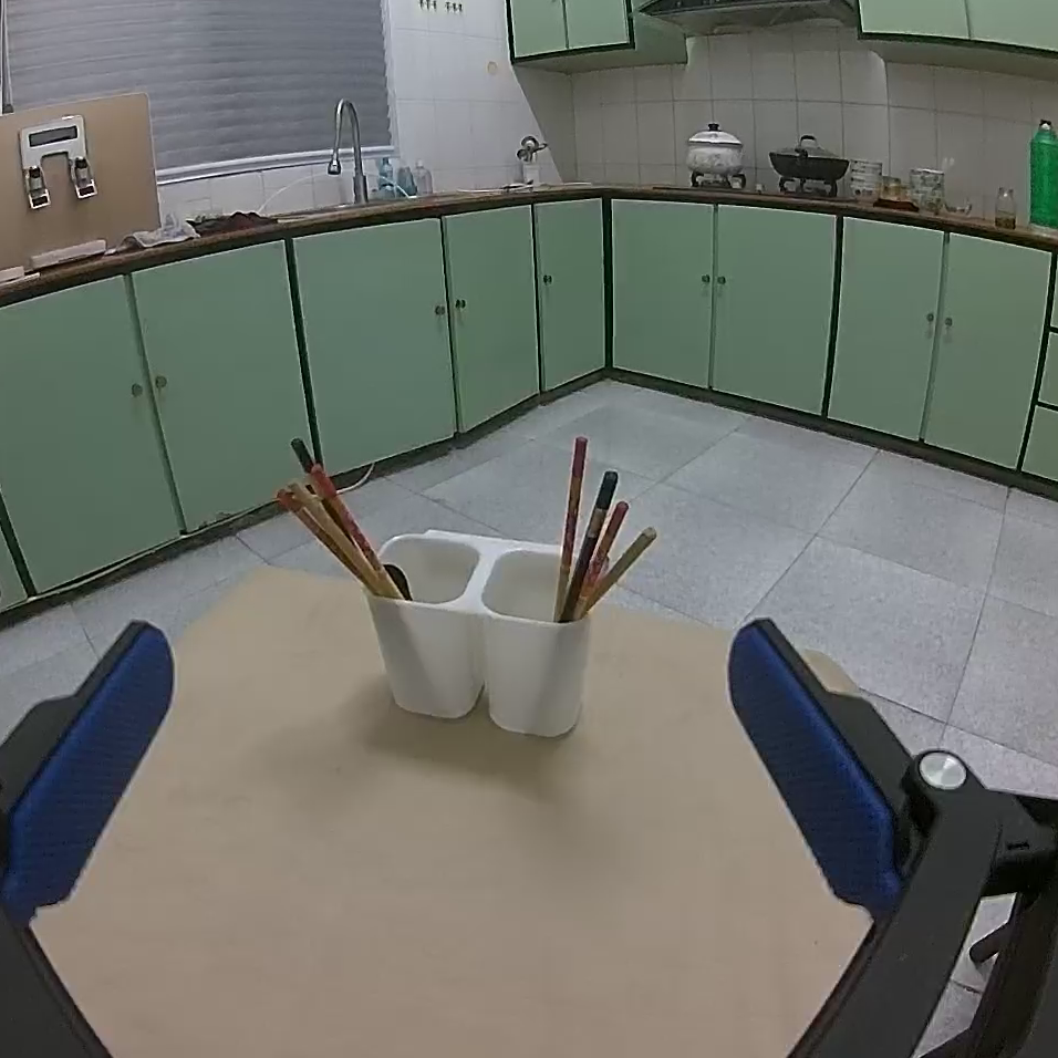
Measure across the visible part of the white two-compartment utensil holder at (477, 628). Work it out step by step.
Actual span ≈ 14.3 cm
Edges: (372, 617), (588, 646)
Apparent span = sqrt((588 - 372)^2 + (646 - 617)^2) = 218 px
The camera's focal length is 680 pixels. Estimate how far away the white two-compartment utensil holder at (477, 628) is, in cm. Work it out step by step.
Distance = focal length * actual span / apparent span = 680 * 14.3 / 218 = 44.6 cm
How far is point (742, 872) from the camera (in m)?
0.324
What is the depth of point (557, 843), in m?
0.367
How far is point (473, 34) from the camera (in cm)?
250.1
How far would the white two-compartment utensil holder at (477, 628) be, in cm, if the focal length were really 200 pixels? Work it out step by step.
Distance = focal length * actual span / apparent span = 200 * 14.3 / 218 = 13.1 cm
